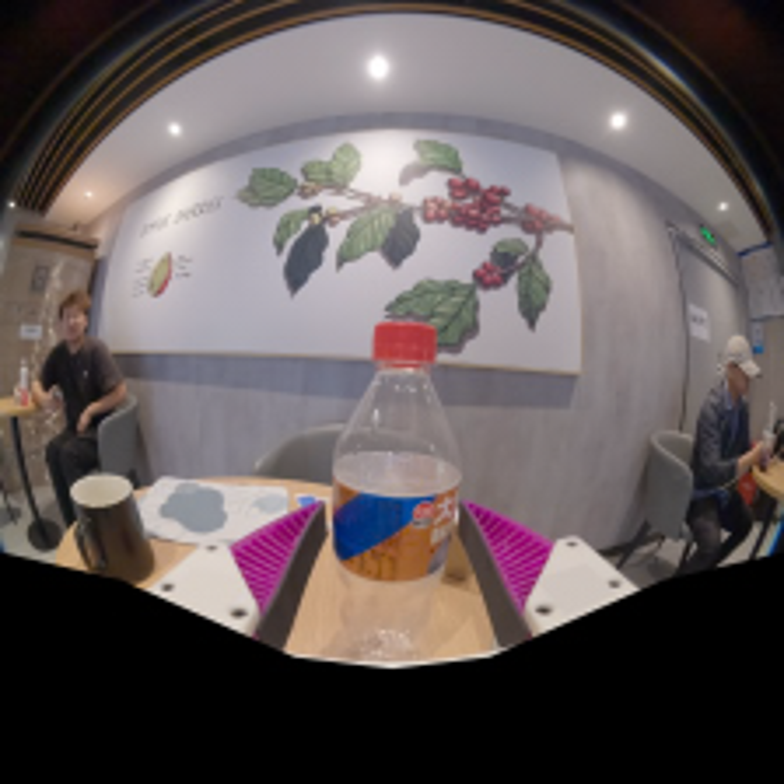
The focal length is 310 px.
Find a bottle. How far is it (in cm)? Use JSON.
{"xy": [397, 470], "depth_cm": 13.1}
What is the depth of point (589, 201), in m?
1.133
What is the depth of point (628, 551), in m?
1.145
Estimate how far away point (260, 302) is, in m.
1.263
